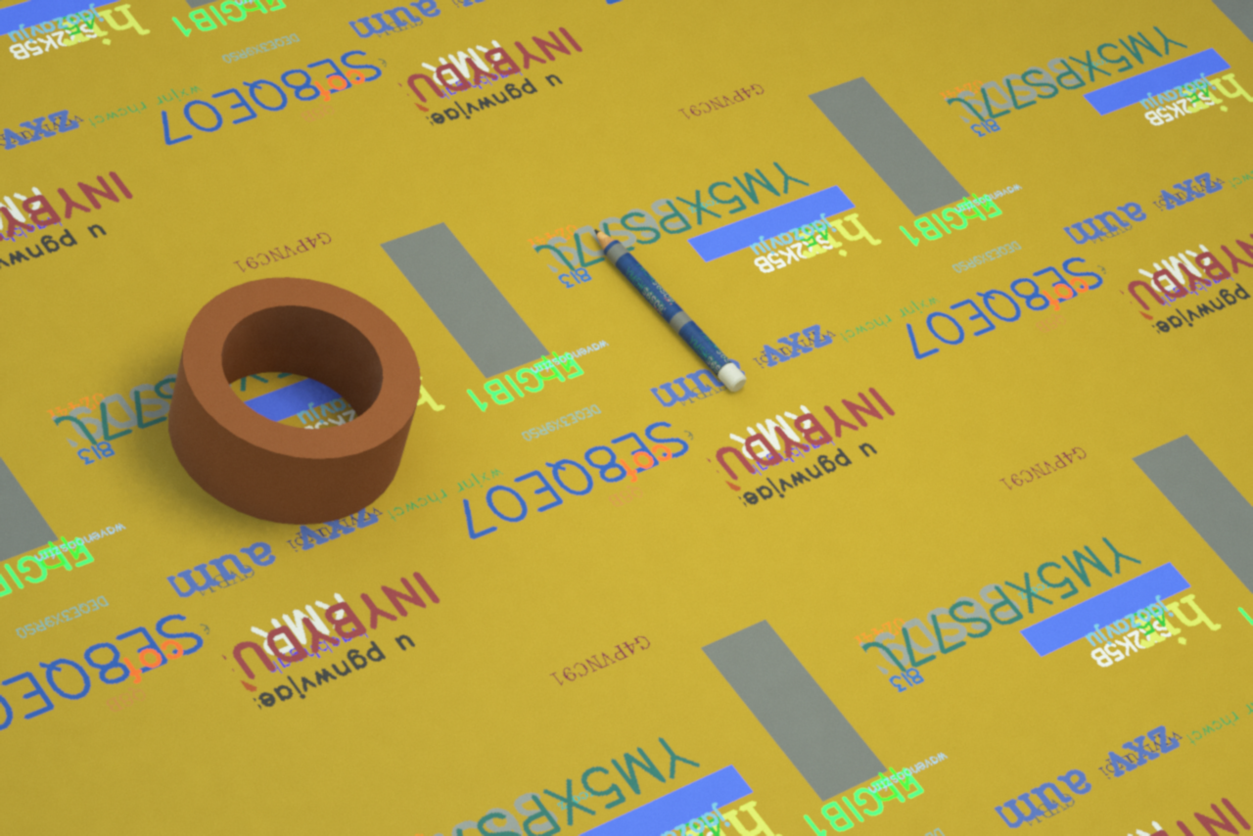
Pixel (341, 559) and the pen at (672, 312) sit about 0.24 m from each other.
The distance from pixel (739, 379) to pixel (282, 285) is 0.24 m.
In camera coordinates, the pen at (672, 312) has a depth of 1.89 m.
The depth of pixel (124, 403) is 1.78 m.
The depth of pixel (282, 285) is 1.79 m.
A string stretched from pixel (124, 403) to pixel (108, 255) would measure 0.09 m.
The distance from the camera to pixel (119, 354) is 1.80 m.
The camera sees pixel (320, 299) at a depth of 1.79 m.
